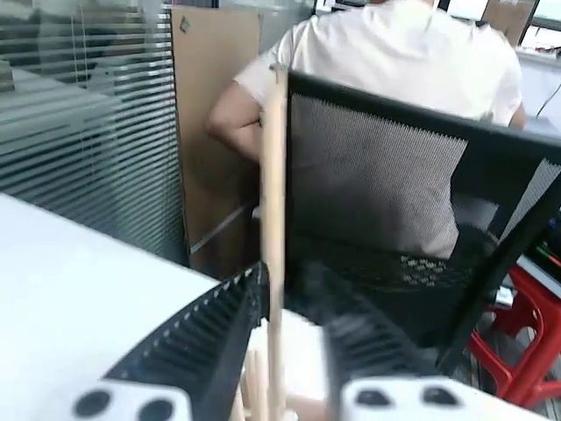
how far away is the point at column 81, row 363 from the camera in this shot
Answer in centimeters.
36.7 centimeters
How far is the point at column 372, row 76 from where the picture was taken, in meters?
0.696 meters
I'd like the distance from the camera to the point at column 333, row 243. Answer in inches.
29.5 inches
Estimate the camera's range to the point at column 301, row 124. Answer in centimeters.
64.1 centimeters
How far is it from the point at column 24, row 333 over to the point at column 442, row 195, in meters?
0.576 meters
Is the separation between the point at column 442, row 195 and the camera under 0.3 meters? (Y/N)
N
